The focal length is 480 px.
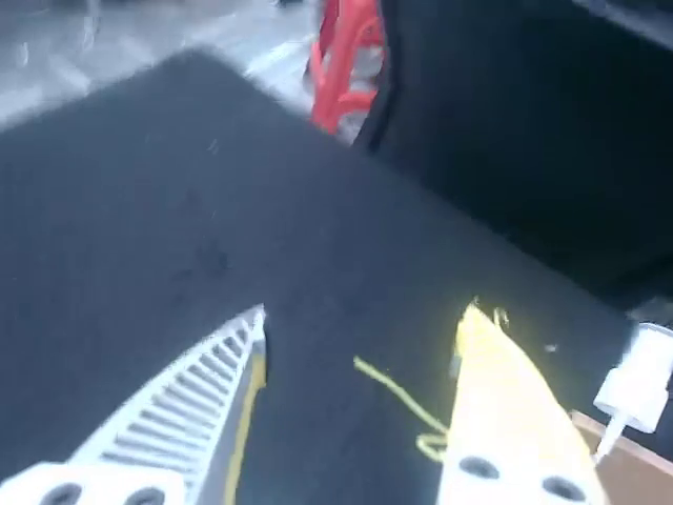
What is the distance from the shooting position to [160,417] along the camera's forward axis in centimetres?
8.7

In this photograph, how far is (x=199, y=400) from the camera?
92mm

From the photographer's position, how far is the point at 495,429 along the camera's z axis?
3.30 inches

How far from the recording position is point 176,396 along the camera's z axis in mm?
92

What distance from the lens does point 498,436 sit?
0.270 feet

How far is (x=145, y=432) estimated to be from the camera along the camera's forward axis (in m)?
0.083

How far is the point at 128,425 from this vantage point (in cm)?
8.4
